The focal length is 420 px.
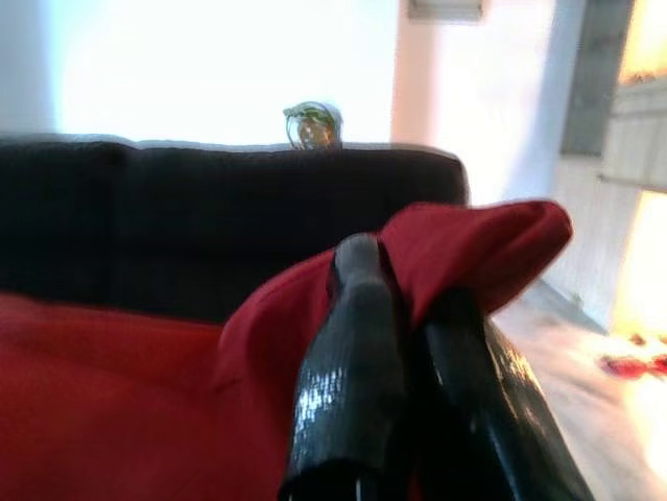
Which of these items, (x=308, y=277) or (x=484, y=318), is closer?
(x=484, y=318)

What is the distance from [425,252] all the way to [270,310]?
0.132 ft

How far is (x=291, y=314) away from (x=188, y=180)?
0.72 m

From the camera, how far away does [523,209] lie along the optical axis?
2.61 inches

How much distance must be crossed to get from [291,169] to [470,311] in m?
0.71

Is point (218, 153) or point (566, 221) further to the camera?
point (218, 153)

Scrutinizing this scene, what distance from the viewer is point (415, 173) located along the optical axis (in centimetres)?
74.4

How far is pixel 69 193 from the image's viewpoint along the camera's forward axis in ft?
2.54

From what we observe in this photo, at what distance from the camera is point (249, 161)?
75.7 cm

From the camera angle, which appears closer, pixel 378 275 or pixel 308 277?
pixel 378 275

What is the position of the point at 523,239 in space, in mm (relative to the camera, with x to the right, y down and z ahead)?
(30, -2, 66)

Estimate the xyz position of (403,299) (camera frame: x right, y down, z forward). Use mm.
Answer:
(11, 8, 66)

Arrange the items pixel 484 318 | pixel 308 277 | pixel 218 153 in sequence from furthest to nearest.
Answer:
pixel 218 153 → pixel 308 277 → pixel 484 318

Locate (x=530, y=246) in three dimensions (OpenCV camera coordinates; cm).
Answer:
(3.1, -0.1, 6.5)

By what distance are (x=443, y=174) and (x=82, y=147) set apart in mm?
662

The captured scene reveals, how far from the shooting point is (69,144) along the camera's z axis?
0.78 meters

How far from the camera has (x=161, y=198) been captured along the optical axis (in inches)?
30.09

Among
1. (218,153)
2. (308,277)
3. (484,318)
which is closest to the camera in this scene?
(484,318)

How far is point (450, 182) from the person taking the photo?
0.75m

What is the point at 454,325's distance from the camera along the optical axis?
0.06m

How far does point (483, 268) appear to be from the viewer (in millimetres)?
67

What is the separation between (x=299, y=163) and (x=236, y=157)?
11.7 cm
